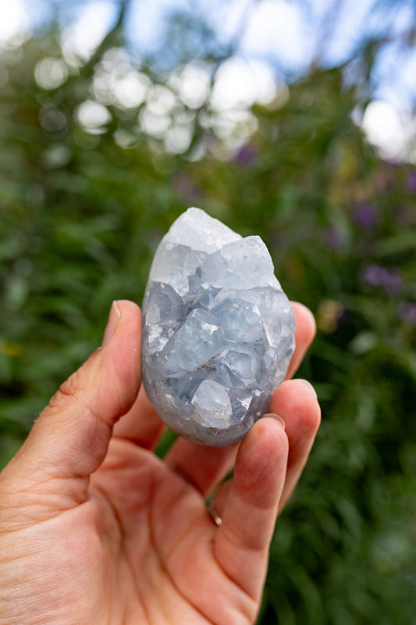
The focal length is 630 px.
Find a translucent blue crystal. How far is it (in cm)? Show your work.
Pixel: (212, 330)
Edge pixels: (208, 215), (217, 444)
Apparent size = sqrt((217 - 208)**2 + (444 - 215)**2) = 229 px
Physical size ~ 7.0 cm
Depth = focal length * physical size / apparent size = 630 * 7.0 / 229 = 19.3 cm
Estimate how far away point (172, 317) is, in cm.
19.4
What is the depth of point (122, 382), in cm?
18.6
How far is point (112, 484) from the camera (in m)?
0.23
